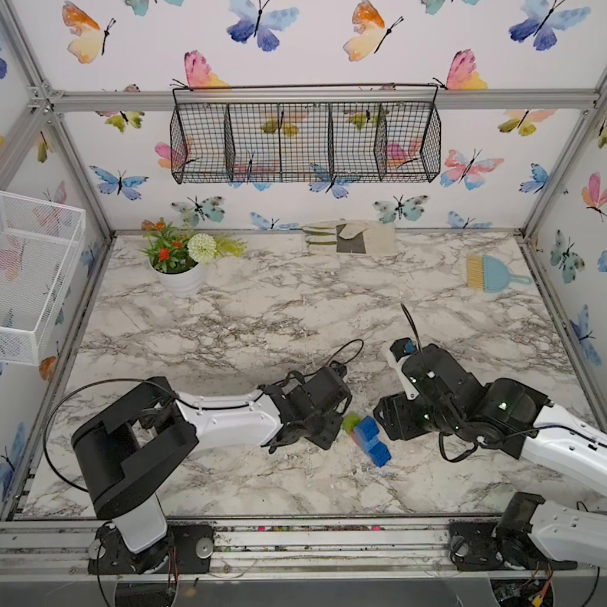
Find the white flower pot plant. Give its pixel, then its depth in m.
(177, 256), 0.987 m
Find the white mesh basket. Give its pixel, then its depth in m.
(12, 270), 0.894 m
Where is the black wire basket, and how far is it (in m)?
(248, 132), 0.992 m
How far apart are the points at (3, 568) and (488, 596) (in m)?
0.799
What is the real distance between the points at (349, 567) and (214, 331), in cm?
53.6
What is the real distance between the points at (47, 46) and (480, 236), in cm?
112.2
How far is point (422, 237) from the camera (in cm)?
123.4
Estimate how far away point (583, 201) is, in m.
1.044
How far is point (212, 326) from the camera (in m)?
1.044
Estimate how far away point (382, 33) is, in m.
0.879
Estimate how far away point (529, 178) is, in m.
1.134
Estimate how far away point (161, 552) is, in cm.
65.0
